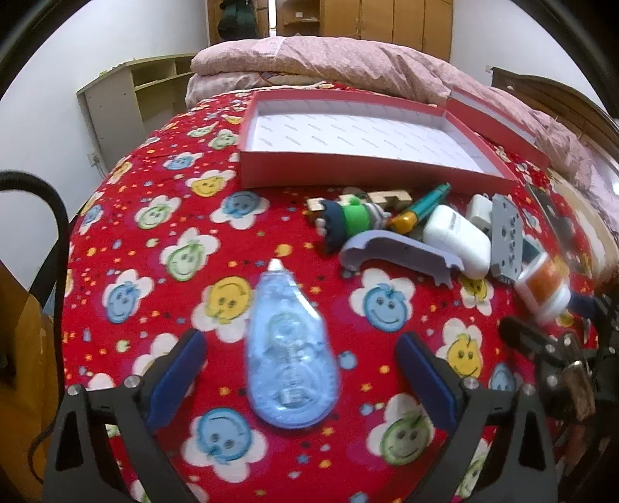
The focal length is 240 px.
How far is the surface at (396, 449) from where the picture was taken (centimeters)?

Somewhere near 8.1 centimeters.

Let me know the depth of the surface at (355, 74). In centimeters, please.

It's roughly 56.0 centimeters from the lens.

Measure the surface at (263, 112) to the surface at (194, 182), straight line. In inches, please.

6.1 inches

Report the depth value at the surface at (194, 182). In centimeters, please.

That's 18.2 centimeters.

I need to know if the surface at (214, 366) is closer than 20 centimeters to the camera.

Yes

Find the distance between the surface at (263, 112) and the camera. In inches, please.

Roughly 10.2 inches.

